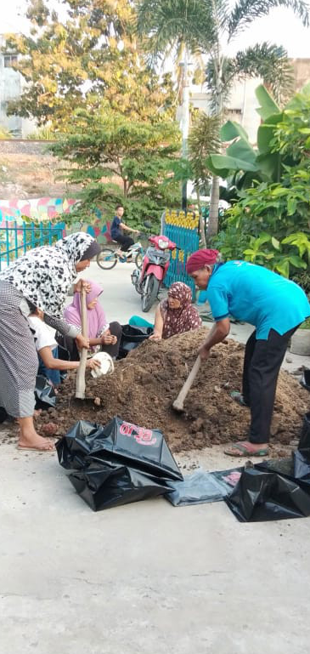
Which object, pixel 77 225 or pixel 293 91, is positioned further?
pixel 77 225

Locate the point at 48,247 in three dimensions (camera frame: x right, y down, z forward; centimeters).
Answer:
(-72, -53, 417)

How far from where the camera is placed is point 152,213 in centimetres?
1953

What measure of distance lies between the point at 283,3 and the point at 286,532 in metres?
10.6

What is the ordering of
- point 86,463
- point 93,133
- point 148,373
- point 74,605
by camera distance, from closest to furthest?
point 74,605, point 86,463, point 148,373, point 93,133

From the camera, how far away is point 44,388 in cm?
485

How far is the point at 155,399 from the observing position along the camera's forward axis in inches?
185

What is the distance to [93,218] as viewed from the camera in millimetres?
19836

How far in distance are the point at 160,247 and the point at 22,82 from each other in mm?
34387

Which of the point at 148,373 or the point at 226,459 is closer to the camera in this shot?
the point at 226,459

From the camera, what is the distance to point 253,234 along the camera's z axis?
8122 mm

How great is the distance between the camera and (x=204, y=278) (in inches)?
165

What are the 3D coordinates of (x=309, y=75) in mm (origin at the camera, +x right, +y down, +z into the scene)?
(7322, -11915, 29764)

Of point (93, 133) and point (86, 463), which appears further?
point (93, 133)

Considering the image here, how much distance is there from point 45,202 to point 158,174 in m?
5.92

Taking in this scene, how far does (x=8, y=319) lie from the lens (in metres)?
3.90

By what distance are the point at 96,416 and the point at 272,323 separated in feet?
4.81

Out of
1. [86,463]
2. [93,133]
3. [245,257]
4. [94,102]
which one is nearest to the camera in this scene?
[86,463]

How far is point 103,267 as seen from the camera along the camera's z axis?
15.2m

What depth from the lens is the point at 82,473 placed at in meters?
3.45

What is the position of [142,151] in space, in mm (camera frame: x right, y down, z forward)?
(-408, -5576, 19837)

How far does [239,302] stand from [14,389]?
159 cm

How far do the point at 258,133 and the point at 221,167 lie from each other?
0.69 metres
